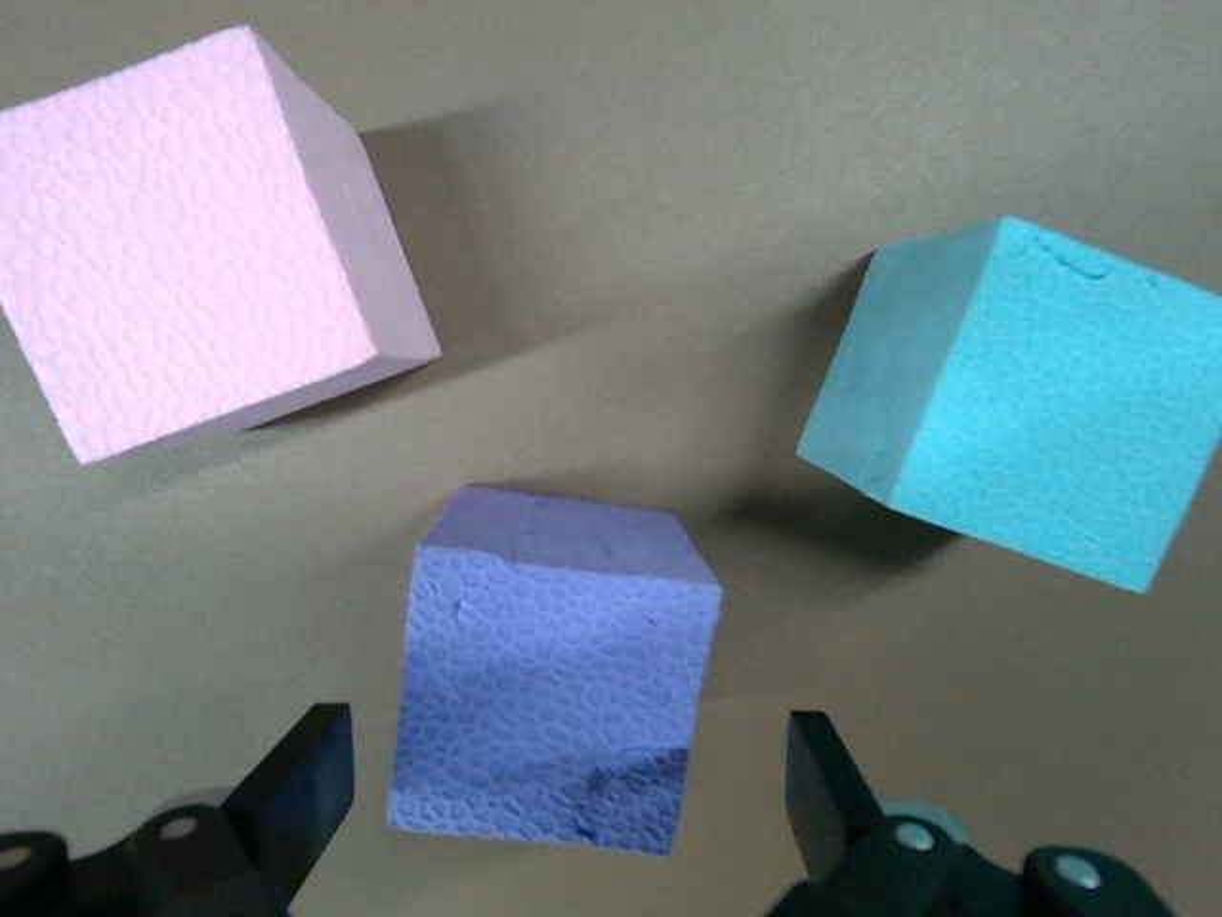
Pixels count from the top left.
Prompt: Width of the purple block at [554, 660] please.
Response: 5.8 centimeters

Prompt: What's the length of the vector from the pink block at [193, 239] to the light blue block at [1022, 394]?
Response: 15.4 centimeters

